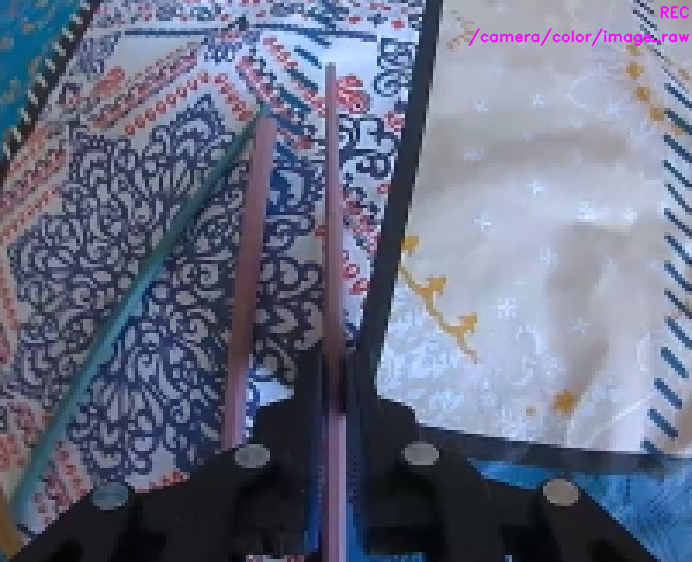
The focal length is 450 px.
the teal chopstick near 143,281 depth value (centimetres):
14.2
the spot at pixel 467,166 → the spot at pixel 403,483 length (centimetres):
10.0
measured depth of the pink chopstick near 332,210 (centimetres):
13.0
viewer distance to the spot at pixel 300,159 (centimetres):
14.4
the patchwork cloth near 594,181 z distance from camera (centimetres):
13.3
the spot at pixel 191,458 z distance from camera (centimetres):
12.7
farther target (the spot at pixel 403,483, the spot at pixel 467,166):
spot at pixel 467,166
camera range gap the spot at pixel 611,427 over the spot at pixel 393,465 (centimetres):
3.7
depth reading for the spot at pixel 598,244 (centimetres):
12.9
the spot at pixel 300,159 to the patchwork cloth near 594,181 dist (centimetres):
10.0
